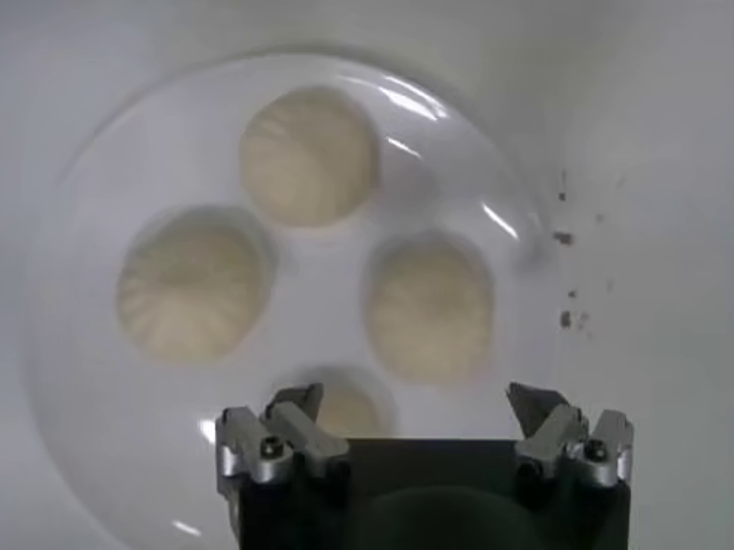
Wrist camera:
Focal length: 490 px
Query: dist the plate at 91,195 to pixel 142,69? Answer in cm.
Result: In the real scene, the plate at 91,195 and pixel 142,69 are separated by 9.0 centimetres, point to point.
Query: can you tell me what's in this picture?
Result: a robot gripper is over a plate holding four round, pale, bun-like items with pleated tops, on a light surface with a few dark crumbs beside it.
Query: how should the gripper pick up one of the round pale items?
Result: gently, without squeezing hard
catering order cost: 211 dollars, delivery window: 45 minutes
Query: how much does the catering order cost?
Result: 211 dollars
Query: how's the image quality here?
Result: it's soft and a bit blurry, with some bright glare on the plate.
